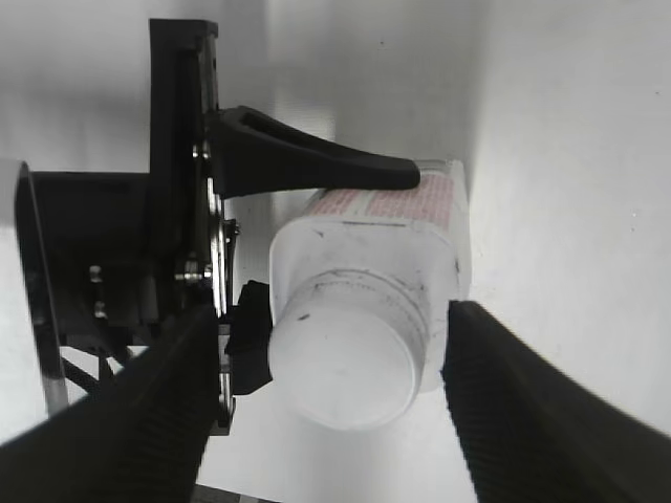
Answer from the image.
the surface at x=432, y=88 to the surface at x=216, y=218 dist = 106 mm
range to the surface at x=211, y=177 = 177 mm
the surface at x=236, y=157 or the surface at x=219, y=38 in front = the surface at x=236, y=157
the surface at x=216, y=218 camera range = 186 mm
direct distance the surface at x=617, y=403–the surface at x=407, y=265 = 179 mm
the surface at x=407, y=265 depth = 139 mm
